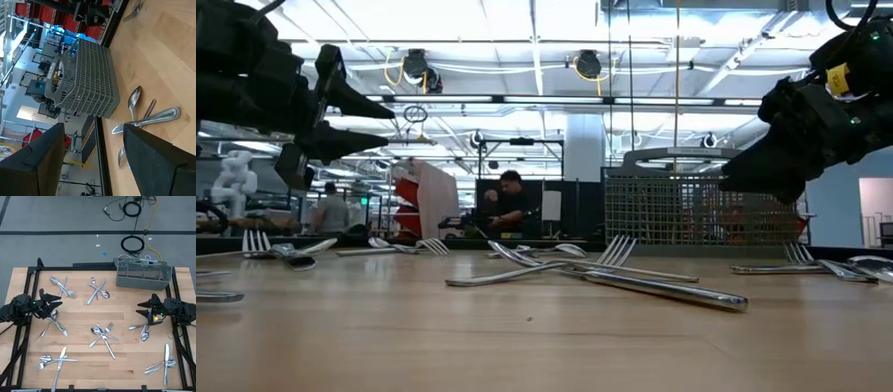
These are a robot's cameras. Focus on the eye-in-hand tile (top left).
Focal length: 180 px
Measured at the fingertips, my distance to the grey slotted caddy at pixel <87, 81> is 392 mm.
